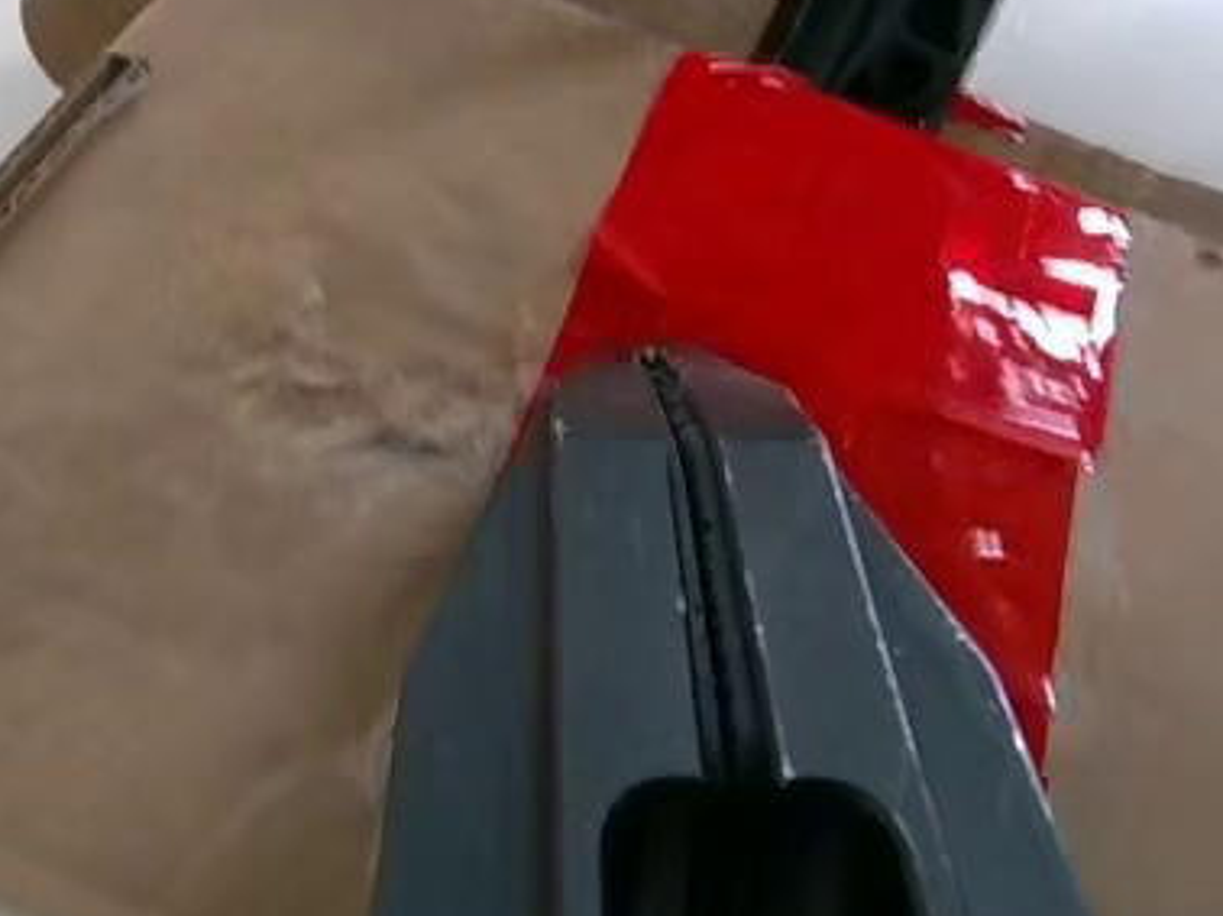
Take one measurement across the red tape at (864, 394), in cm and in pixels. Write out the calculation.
True size: about 4.3 cm
Edges: (579, 276), (1072, 480)
Size in the image = sqrt((1072 - 579)^2 + (480 - 276)^2) = 534 px
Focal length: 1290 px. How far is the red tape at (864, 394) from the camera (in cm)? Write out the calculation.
Distance from the camera = focal length * true size / size in the image = 1290 * 4.3 / 534 = 10.4 cm
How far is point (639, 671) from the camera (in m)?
0.060
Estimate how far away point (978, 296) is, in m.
0.109
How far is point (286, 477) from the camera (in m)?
0.097
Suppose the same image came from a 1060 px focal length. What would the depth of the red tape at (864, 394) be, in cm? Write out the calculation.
Distance from the camera = focal length * true size / size in the image = 1060 * 4.3 / 534 = 8.5 cm
